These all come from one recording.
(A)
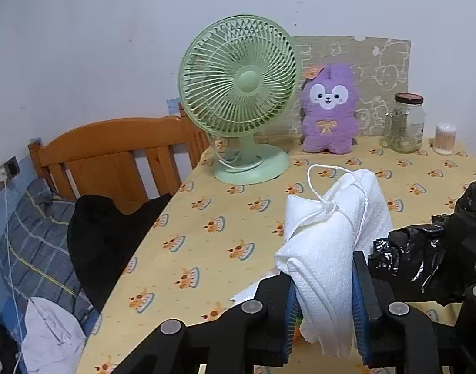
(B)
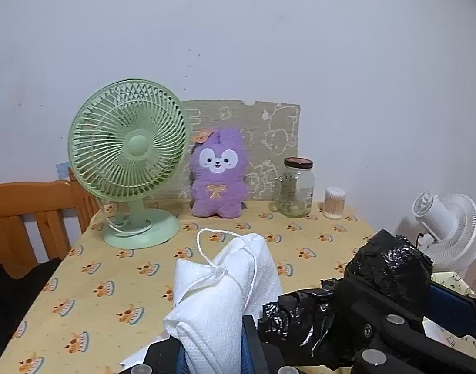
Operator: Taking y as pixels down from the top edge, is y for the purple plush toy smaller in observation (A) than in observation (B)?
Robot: Yes
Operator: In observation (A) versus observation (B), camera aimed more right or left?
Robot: Left
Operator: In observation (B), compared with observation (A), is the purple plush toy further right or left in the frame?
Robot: Left
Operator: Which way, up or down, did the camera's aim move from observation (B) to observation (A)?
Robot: Down
